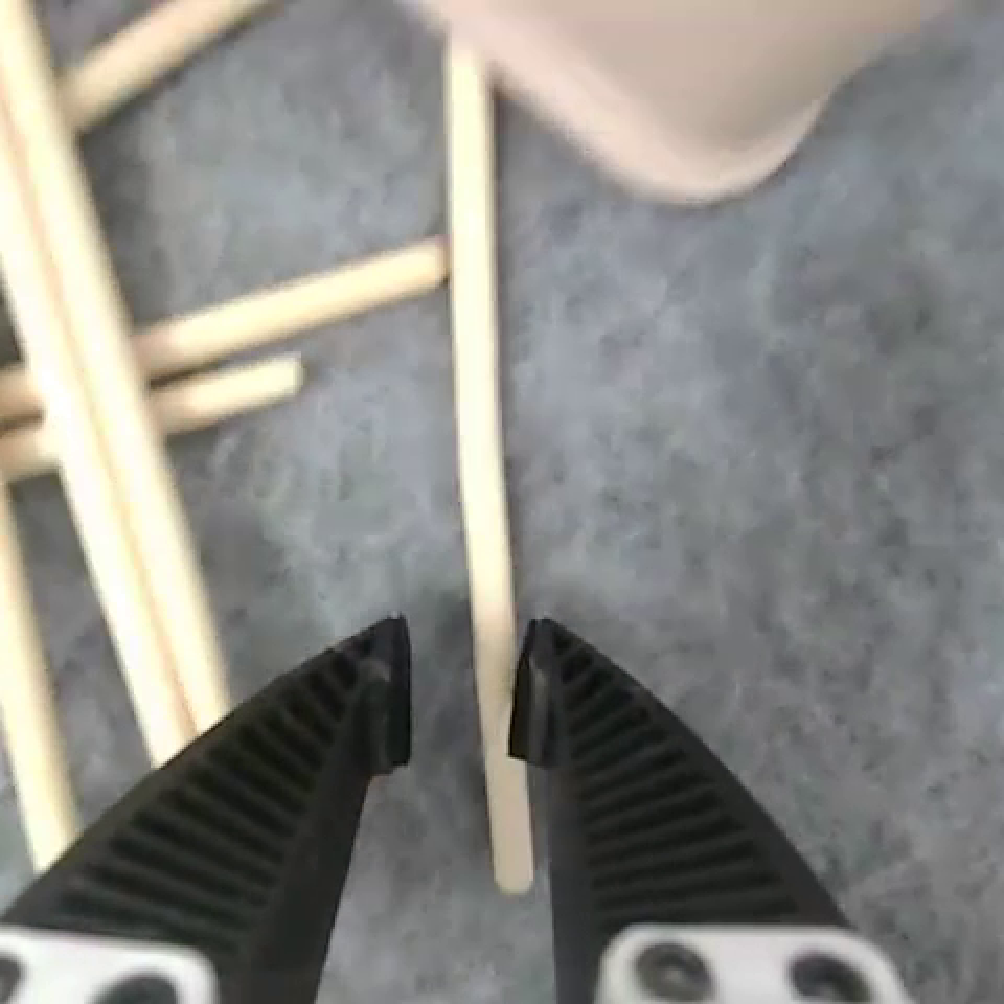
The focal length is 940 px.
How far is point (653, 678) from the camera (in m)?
0.137
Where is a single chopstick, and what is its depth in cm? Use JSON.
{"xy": [477, 463], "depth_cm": 12.7}
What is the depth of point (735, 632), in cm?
13.9
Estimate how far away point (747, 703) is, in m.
0.140
